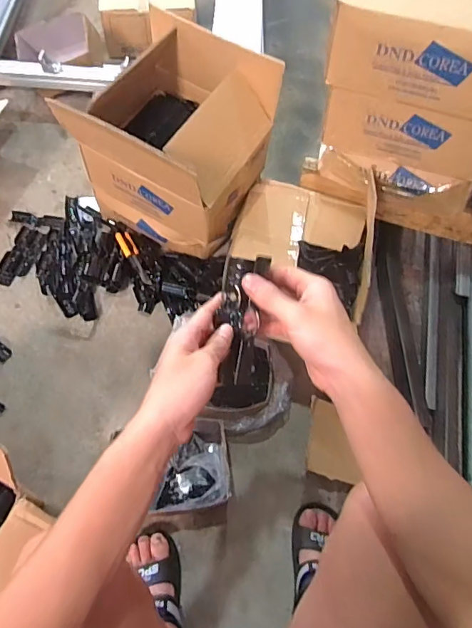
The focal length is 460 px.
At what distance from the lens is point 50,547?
1.175 ft

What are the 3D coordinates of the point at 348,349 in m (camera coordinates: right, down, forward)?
(0.096, 0.031, 0.393)

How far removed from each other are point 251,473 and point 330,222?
56.3 centimetres

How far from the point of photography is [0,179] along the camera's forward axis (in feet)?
3.856

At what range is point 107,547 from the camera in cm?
36.9

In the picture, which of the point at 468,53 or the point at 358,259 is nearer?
the point at 468,53

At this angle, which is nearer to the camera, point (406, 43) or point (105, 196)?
point (406, 43)

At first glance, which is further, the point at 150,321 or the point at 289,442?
the point at 150,321

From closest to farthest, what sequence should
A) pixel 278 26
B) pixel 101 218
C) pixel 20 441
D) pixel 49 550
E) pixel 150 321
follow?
1. pixel 49 550
2. pixel 20 441
3. pixel 150 321
4. pixel 101 218
5. pixel 278 26

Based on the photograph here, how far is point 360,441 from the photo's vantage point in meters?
0.412

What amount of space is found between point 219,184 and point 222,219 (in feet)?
0.368

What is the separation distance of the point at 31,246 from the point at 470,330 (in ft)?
3.354

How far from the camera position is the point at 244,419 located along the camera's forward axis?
0.861 metres

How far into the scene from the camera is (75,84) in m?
1.190

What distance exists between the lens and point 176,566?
805mm

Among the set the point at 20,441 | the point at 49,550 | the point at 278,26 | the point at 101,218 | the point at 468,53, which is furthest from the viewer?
the point at 278,26

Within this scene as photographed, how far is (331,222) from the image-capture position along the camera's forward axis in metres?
1.026

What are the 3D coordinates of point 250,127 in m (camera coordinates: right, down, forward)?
(0.029, -0.373, 0.916)

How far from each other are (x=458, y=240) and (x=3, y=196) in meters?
1.109

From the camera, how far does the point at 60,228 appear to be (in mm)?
1115

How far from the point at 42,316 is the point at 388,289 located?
2.562ft

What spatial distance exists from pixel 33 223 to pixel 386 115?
834 millimetres

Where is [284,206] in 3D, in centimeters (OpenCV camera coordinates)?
(11.2, -24.7, 105.3)
